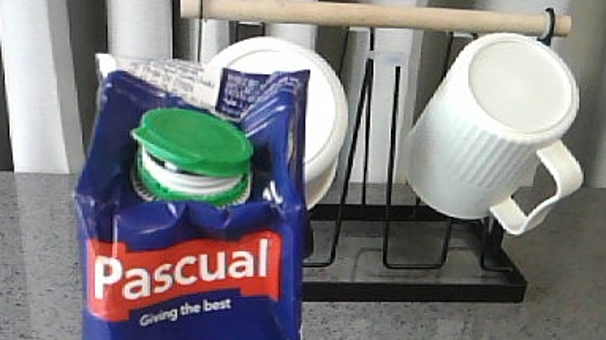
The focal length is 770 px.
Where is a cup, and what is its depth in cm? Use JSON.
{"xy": [502, 108], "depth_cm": 43.3}
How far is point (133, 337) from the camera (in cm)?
19.9
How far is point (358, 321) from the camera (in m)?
0.485
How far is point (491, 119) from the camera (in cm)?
42.8
